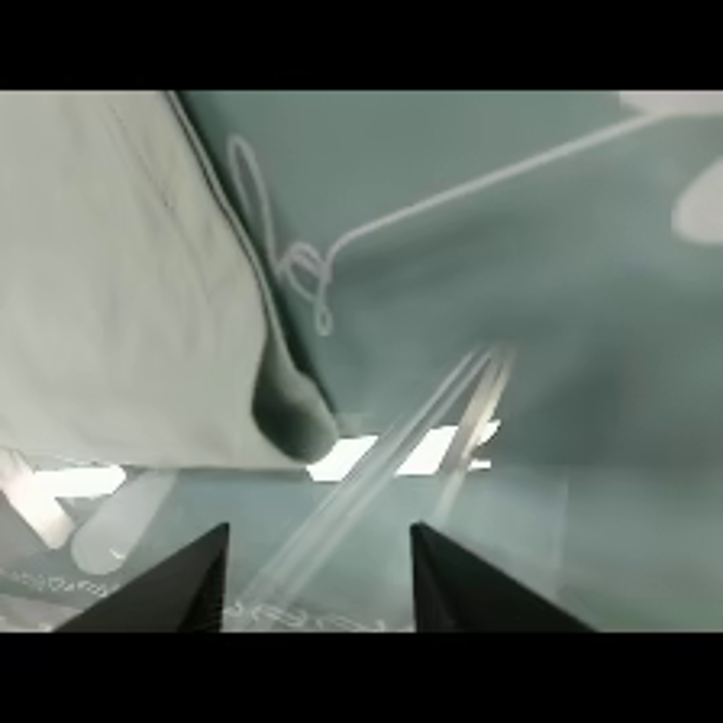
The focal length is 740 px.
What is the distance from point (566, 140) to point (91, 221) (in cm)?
13.8

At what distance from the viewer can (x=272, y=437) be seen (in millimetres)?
234

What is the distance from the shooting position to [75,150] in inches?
7.89

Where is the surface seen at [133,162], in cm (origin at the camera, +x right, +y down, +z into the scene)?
(-4.7, -6.2, 19.1)

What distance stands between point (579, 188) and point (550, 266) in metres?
0.017

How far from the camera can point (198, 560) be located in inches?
6.55

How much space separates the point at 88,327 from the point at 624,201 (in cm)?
17.7

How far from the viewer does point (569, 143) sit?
0.131 metres

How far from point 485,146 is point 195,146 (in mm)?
72

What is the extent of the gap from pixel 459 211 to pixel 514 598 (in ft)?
0.256

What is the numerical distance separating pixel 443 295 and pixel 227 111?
64 millimetres

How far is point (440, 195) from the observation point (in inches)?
5.95

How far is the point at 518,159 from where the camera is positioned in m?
0.138

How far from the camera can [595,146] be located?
0.129 meters

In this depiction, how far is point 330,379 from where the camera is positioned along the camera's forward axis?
20.3cm

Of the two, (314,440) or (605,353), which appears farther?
(314,440)

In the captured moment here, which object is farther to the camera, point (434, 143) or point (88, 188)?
point (88, 188)

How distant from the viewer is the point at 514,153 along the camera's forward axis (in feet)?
0.451

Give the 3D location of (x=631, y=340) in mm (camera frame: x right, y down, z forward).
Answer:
(63, -12, 147)

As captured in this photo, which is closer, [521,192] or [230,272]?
[521,192]

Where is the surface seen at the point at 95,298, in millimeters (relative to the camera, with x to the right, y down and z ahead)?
(-70, -33, 238)
